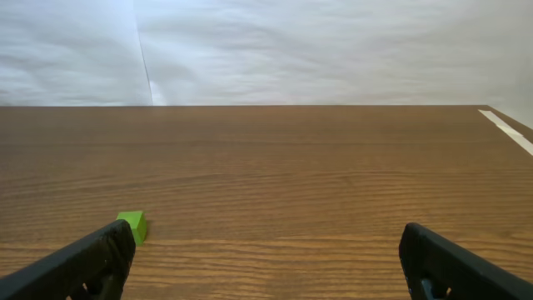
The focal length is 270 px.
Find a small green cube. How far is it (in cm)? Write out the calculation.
Location: (134, 217)
Endpoints: (127, 211), (145, 235)
Size in pixels = √((145 - 127)² + (235 - 211)²) = 30 px
Physical size ≈ 3.4 cm
Depth = focal length · physical size / size in pixels = 270 · 3.4 / 30 = 30.6 cm
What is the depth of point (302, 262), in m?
0.285
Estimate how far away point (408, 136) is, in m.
0.516
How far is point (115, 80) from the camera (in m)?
0.591
